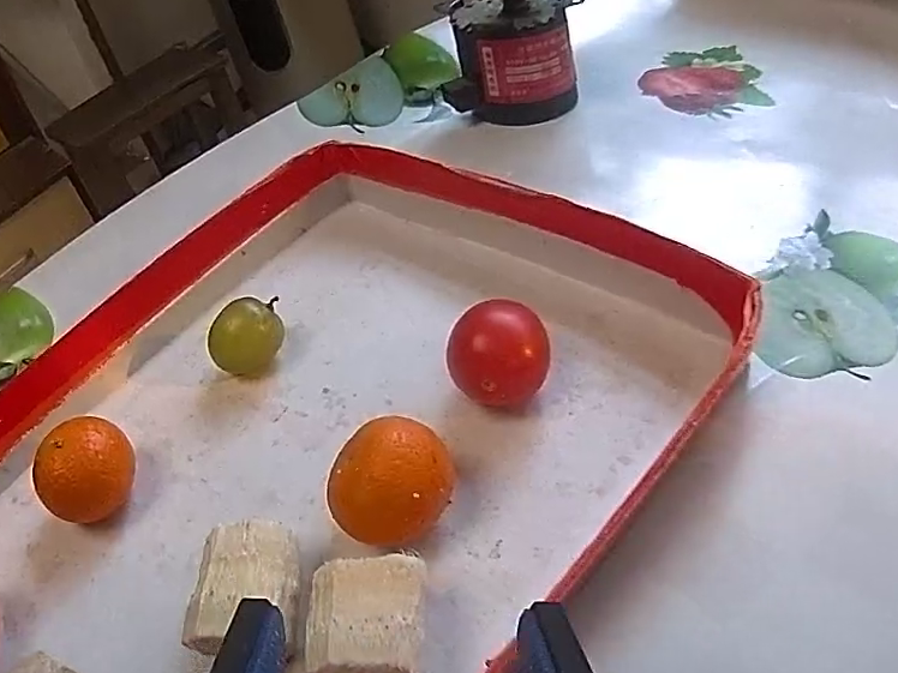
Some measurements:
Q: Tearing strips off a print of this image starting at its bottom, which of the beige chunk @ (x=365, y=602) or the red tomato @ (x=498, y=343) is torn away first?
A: The beige chunk.
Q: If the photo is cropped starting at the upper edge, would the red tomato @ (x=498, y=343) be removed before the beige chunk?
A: Yes.
